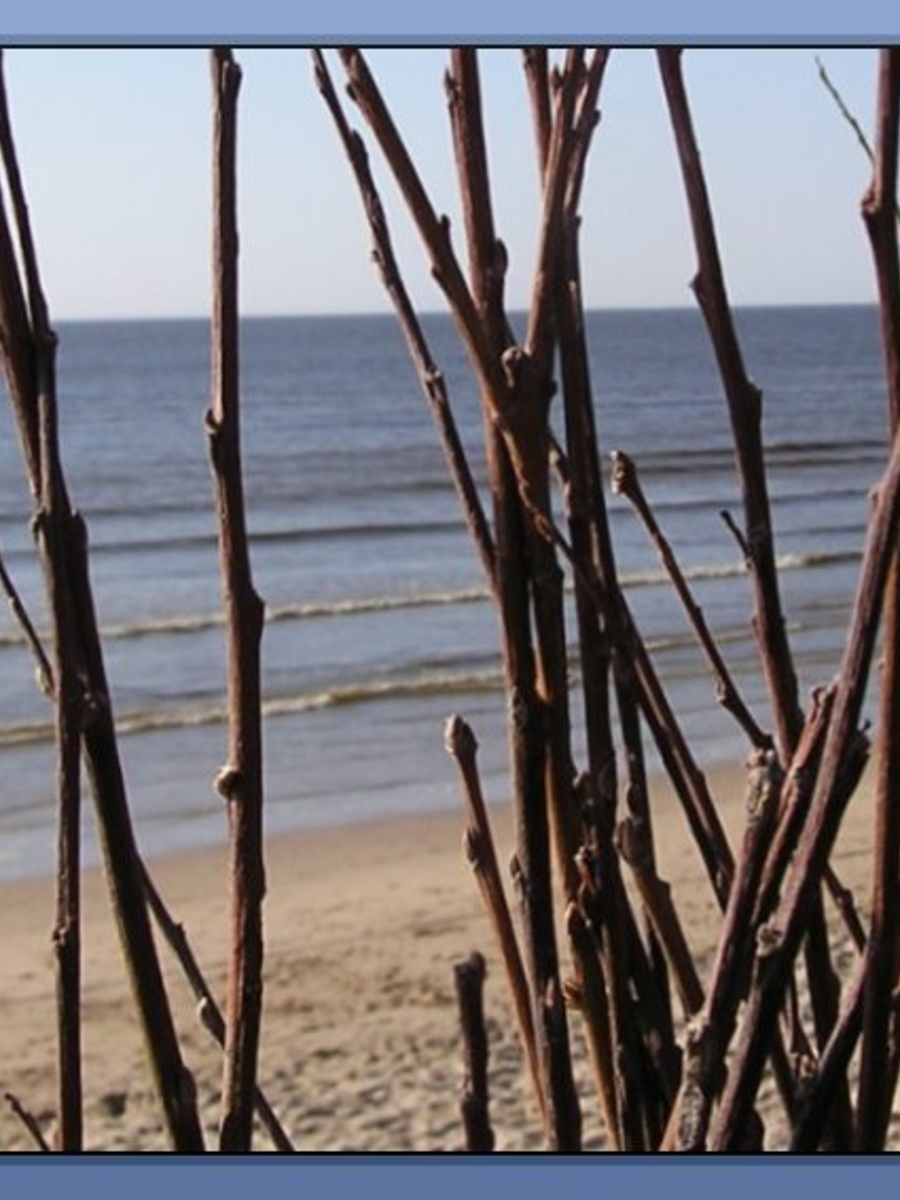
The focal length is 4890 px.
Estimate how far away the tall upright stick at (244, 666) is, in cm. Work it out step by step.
Opposite edges: (230, 55), (251, 1146)
Real size: about 31.0 cm
Apparent size = sqrt((251 - 230)^2 + (1146 - 55)^2) = 1091 px
Depth = focal length * real size / apparent size = 4890 * 31.0 / 1091 = 138.9 cm
